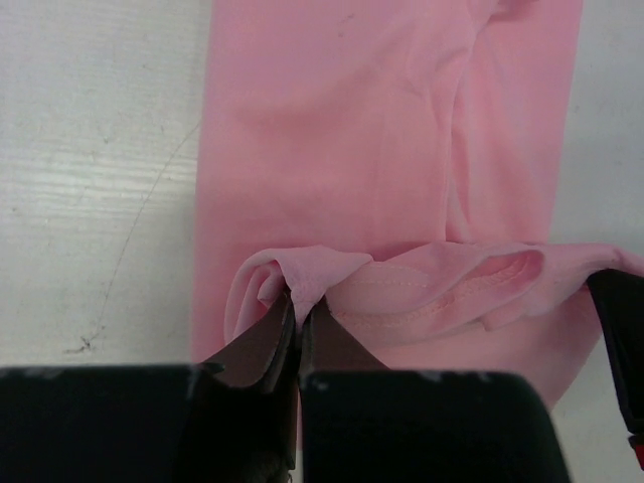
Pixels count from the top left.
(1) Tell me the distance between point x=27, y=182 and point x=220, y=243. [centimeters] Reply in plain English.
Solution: The distance of point x=27, y=182 from point x=220, y=243 is about 8.5 cm.
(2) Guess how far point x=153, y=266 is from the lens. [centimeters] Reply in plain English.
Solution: Point x=153, y=266 is at a depth of 18.6 cm.
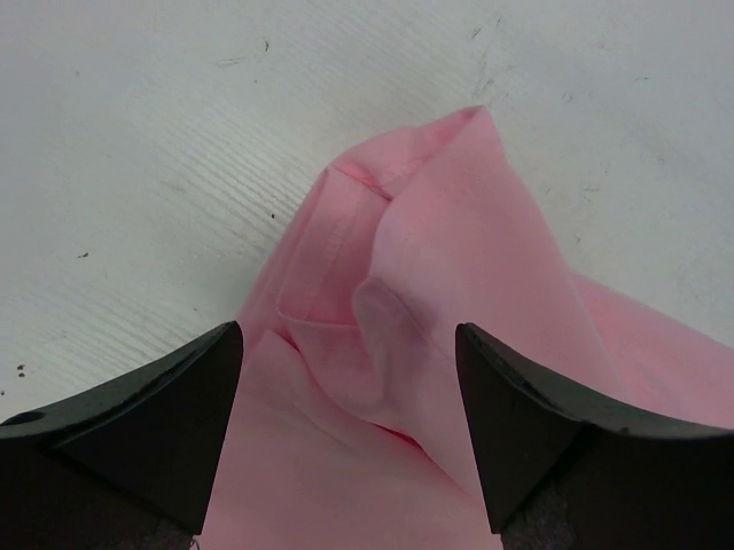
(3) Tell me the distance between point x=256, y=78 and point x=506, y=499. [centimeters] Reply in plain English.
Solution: The distance of point x=256, y=78 from point x=506, y=499 is about 17.2 cm.
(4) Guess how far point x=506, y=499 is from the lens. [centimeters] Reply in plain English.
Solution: Point x=506, y=499 is at a depth of 9.8 cm.
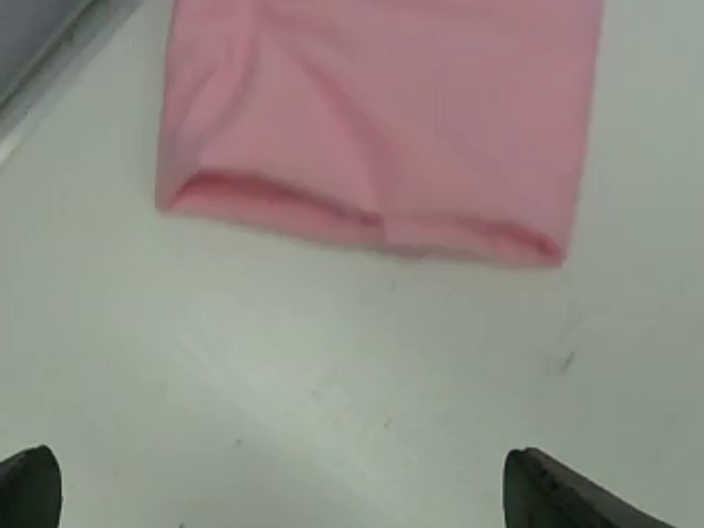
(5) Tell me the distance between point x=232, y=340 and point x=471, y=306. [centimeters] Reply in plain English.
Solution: The distance of point x=232, y=340 from point x=471, y=306 is about 12.2 cm.
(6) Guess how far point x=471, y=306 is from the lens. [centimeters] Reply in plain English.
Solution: Point x=471, y=306 is at a depth of 42.7 cm.
